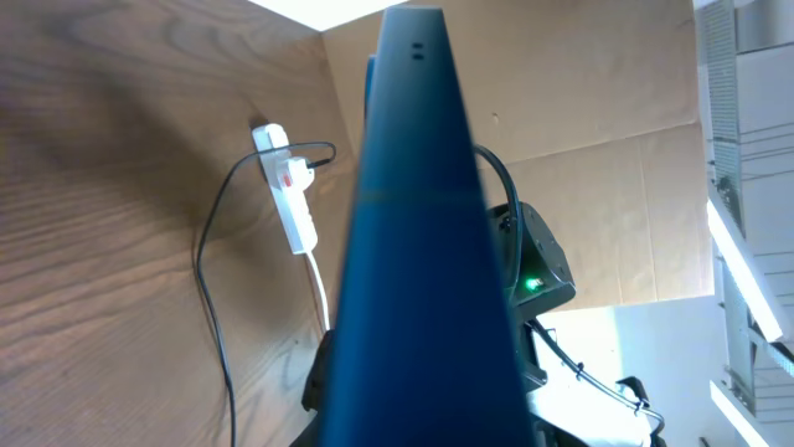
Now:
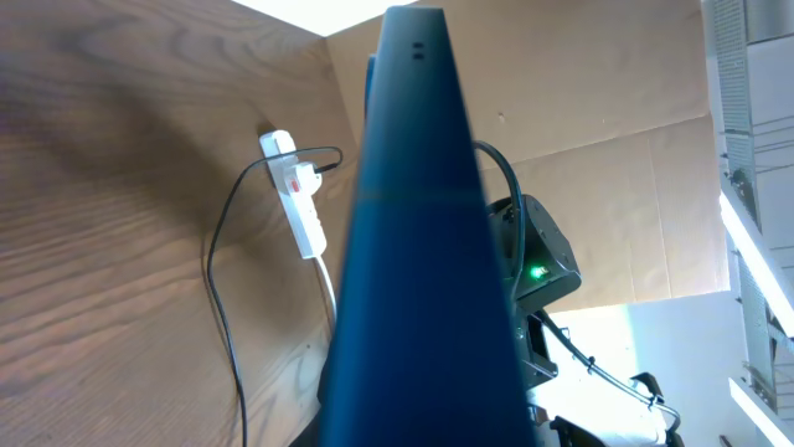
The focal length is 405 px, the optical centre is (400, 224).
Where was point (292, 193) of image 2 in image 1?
[283, 187]
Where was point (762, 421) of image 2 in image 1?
[740, 423]
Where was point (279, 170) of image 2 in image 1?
[272, 165]
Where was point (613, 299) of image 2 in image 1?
[600, 301]
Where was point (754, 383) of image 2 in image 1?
[734, 386]
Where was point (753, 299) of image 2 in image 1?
[736, 304]
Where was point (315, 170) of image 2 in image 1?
[308, 165]
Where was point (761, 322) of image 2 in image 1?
[742, 326]
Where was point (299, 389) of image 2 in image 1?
[286, 384]
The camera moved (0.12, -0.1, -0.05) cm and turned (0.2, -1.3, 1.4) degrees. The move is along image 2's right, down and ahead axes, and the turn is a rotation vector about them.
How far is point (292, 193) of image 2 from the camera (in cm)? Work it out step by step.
In image 1: (283, 187)
Lens distortion: small
With the camera's turn undone = (283, 187) rotated by (-0.2, 1.3, -1.4) degrees = (292, 191)
Disparity in y = 191 - 193 = -2 px, too small to triangulate
Estimated depth: about 61.7 cm
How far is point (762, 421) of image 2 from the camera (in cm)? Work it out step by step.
In image 1: (740, 423)
Lens distortion: small
With the camera's turn undone = (740, 423) rotated by (-0.2, 1.3, -1.4) degrees = (762, 420)
Disparity in y = 420 - 421 = -1 px, too small to triangulate
Estimated depth: about 332.5 cm
